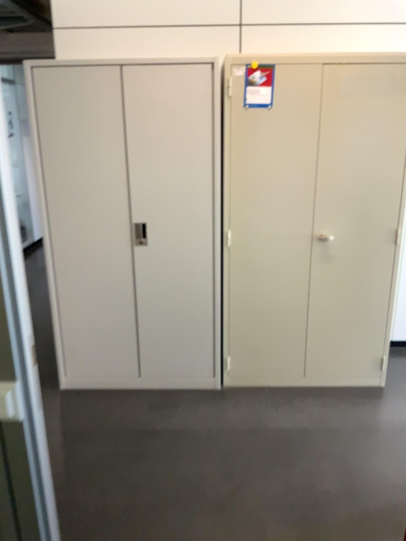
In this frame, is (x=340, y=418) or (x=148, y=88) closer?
(x=148, y=88)

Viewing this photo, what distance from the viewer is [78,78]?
92.2 inches

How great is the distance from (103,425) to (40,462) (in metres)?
1.52

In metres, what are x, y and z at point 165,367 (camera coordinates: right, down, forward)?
(-0.23, 0.64, 2.83)

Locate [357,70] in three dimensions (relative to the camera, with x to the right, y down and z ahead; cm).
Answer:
(79, -100, 233)

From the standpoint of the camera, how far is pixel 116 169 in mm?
2477

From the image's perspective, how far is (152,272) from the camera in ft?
8.67

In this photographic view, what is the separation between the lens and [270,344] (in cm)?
280

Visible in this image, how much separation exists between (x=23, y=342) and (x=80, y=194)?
172cm

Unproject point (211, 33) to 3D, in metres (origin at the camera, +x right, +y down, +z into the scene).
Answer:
(0.06, -1.40, 2.76)

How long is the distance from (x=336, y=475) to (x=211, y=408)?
79 cm

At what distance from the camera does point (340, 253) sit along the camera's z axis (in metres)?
2.62

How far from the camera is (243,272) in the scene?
2662mm

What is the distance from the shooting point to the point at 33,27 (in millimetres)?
3338

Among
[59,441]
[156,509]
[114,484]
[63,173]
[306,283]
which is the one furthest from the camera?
[306,283]

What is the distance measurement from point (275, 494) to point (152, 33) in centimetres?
259

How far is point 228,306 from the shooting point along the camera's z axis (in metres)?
2.72

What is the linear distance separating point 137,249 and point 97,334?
60 cm

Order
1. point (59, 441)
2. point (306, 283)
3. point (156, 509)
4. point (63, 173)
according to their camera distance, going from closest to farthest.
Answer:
point (156, 509) < point (59, 441) < point (63, 173) < point (306, 283)

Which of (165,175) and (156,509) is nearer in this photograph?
(156,509)

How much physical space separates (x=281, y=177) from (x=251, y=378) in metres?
1.25

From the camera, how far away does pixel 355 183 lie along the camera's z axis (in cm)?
250

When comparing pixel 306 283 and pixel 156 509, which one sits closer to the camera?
pixel 156 509
